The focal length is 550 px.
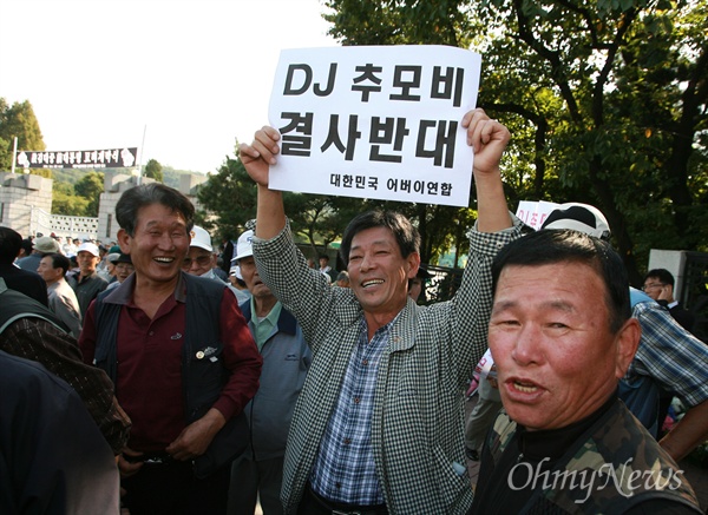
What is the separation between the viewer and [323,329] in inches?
96.3

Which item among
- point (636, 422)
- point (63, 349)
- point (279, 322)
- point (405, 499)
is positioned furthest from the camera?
point (279, 322)

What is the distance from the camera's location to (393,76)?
7.30ft

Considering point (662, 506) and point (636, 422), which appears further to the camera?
point (636, 422)

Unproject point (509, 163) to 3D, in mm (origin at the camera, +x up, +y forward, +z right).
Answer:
(3407, 19812, 5600)

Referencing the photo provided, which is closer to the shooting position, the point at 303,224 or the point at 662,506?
the point at 662,506

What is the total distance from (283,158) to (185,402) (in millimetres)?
1152

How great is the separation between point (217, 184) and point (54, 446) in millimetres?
20050

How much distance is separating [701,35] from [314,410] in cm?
1278

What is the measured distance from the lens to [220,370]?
2.56 meters

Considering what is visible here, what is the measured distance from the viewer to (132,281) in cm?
264

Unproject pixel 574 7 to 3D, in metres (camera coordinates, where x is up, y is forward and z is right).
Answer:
(4.34, 9.52, 3.82)

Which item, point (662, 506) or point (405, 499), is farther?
point (405, 499)

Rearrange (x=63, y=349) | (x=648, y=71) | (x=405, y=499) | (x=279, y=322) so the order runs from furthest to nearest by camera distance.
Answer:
(x=648, y=71)
(x=279, y=322)
(x=405, y=499)
(x=63, y=349)

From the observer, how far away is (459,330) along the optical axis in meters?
2.14

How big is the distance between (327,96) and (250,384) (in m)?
1.35

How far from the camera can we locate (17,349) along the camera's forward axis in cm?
160

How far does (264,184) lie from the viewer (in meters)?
2.35

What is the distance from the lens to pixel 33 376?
3.93 feet

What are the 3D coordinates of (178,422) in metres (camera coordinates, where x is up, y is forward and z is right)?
(-0.73, 2.43, -0.78)

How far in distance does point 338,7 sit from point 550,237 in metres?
13.0

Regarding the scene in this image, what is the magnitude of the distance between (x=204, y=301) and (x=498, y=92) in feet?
42.8

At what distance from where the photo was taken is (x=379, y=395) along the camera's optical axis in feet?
6.93
